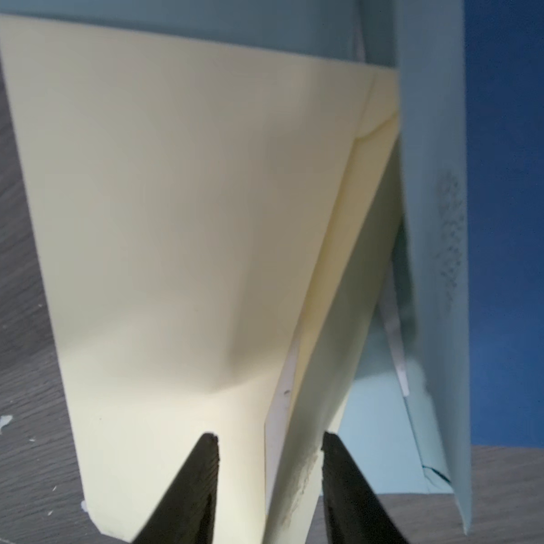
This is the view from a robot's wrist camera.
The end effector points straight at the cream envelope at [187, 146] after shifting 24mm to the left and 80mm up.
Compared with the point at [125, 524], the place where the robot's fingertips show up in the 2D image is higher.
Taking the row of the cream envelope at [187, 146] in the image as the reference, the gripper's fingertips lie below it.
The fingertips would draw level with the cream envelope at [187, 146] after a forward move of 23mm.
